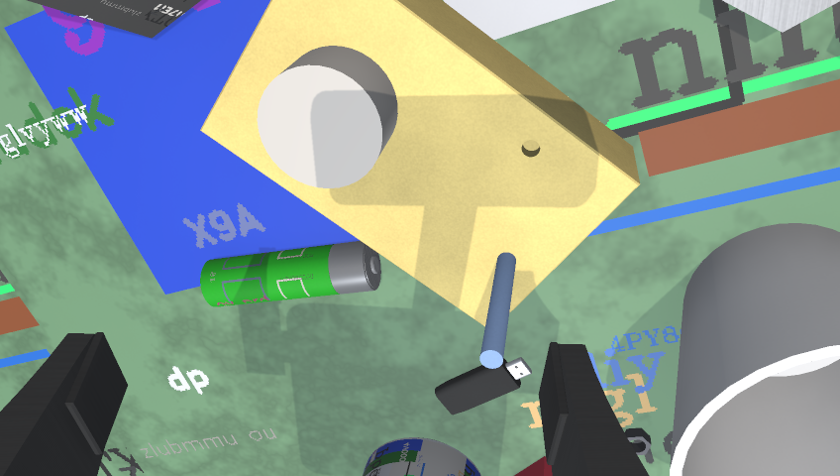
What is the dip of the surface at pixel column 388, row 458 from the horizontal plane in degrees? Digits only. 90
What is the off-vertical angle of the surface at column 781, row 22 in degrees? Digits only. 90
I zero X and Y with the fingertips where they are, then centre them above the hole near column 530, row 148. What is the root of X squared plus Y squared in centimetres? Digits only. 3.4
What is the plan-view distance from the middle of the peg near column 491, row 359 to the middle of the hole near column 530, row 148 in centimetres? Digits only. 3.8
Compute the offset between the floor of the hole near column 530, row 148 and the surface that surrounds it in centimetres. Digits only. 0.5
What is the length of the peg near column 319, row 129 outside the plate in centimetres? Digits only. 1.9
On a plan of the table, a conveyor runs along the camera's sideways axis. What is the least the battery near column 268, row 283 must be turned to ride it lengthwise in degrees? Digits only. 14
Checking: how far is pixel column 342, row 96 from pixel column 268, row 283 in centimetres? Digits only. 9.6
